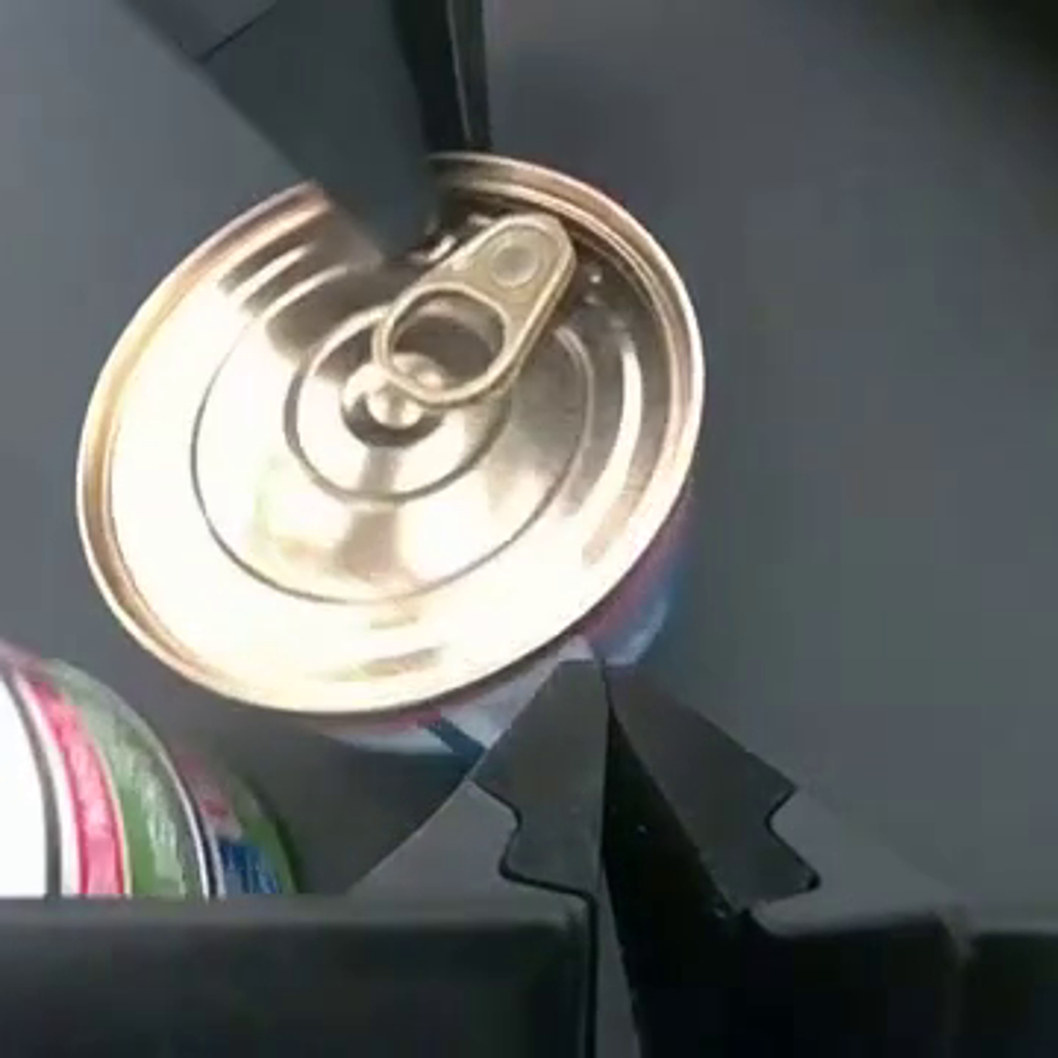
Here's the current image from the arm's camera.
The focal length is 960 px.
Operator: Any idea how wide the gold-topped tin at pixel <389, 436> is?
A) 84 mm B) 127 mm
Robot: A
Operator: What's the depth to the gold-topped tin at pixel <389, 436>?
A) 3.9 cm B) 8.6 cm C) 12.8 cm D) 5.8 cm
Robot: C
